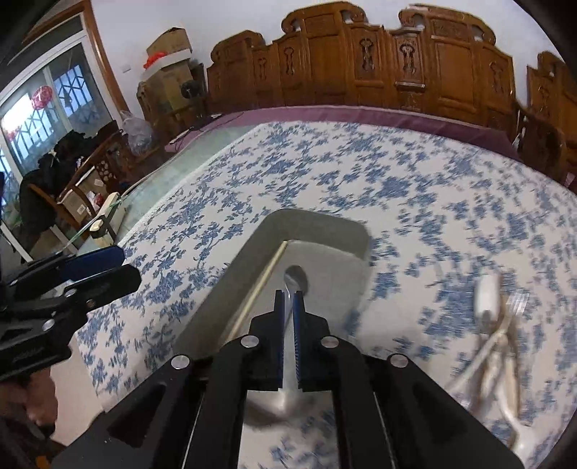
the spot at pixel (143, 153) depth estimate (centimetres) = 136.4
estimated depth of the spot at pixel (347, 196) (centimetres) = 32.9
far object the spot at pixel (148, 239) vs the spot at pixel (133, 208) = spot at pixel (133, 208)
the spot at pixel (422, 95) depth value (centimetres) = 75.5
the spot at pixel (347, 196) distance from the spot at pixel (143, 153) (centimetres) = 171.5
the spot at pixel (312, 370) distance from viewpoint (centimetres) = 7.0
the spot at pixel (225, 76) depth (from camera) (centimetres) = 130.9
